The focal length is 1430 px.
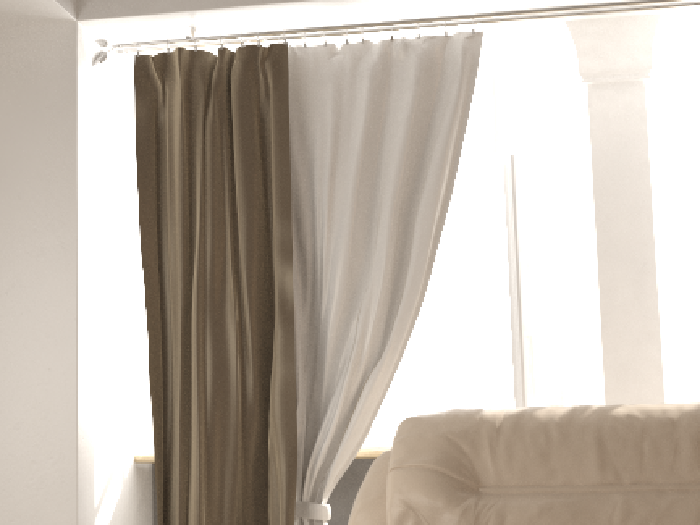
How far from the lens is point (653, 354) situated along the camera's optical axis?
505 cm

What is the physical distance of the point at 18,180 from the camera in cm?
491

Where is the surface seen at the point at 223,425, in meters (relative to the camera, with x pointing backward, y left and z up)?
(-4.80, 0.42, -0.55)

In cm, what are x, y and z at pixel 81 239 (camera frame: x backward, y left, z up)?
(-490, 93, 8)

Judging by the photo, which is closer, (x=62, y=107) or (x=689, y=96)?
(x=62, y=107)

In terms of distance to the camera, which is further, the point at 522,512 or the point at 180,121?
the point at 180,121

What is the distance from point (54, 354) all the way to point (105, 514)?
2.07ft

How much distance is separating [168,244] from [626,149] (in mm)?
1656

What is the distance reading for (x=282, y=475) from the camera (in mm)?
4739

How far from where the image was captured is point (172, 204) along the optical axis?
493 cm

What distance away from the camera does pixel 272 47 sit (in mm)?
4964

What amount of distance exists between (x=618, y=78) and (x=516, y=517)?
1958 mm

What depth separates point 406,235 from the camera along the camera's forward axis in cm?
492

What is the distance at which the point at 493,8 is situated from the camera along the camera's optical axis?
16.5 feet

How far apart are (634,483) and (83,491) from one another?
1887 mm

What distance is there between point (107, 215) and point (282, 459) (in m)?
1.15

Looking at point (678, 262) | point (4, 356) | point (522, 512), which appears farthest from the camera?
point (678, 262)

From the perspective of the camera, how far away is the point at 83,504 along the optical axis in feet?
15.7

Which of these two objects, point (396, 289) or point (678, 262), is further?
point (678, 262)

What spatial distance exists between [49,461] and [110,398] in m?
0.44

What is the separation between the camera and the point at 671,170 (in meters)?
5.50

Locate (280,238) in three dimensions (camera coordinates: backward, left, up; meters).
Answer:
(-4.86, 0.24, 0.08)

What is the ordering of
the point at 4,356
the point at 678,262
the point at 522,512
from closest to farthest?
the point at 522,512 → the point at 4,356 → the point at 678,262
